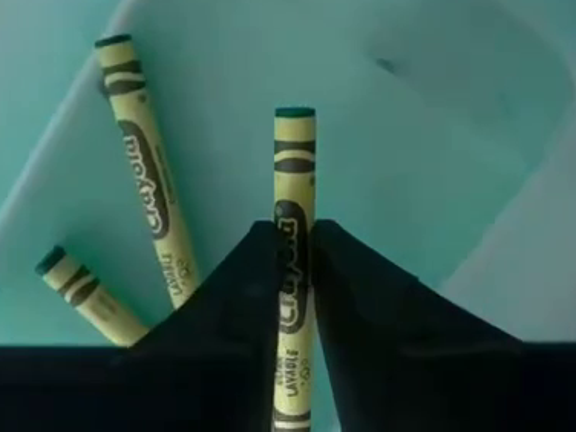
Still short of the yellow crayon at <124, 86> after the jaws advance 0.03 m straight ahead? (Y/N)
N.

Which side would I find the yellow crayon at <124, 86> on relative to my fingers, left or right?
Left.

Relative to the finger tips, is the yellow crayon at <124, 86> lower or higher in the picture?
Higher.

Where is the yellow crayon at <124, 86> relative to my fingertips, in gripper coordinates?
Left: 0.039 m / up: 0.033 m / forward: 0.014 m.

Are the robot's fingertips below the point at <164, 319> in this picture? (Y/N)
N.

